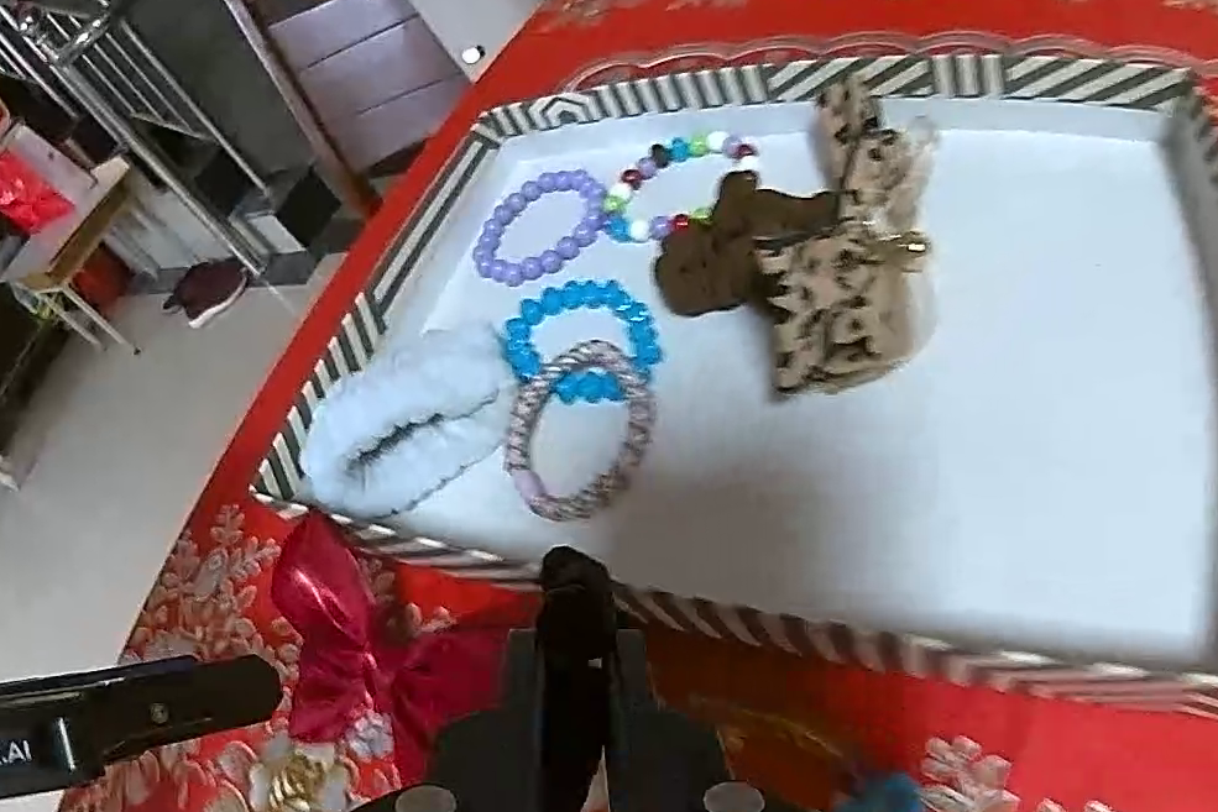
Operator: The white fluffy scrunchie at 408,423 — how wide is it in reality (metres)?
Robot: Roughly 0.050 metres.
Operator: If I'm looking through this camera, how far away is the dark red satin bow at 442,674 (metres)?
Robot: Its depth is about 0.205 metres.
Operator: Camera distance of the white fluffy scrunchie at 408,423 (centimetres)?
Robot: About 26.3 centimetres from the camera.
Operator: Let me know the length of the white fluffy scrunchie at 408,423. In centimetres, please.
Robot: Somewhere around 8.0 centimetres.
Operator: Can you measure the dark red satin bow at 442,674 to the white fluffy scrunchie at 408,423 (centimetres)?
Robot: About 9.4 centimetres, straight-line.
